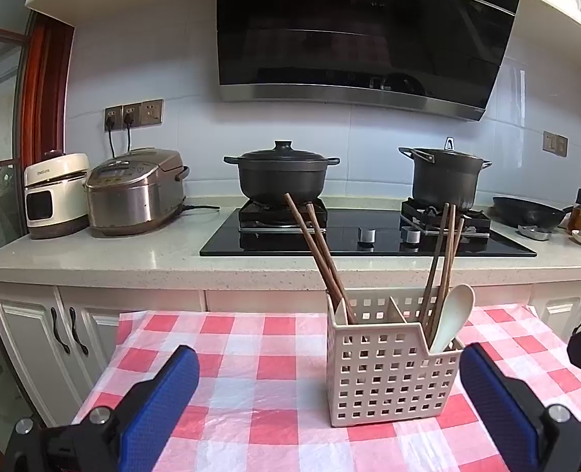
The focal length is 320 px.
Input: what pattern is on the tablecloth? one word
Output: Checkered
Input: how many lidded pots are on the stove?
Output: Two pots
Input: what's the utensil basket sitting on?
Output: It's sitting on the table with the red and white cloth.
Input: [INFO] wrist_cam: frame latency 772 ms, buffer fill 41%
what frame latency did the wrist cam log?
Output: The logged frame latency was 772 ms.
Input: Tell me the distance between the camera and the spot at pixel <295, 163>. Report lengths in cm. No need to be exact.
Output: Approximately 72 cm.
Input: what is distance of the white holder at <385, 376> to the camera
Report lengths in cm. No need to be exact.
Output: 29 cm from the camera.
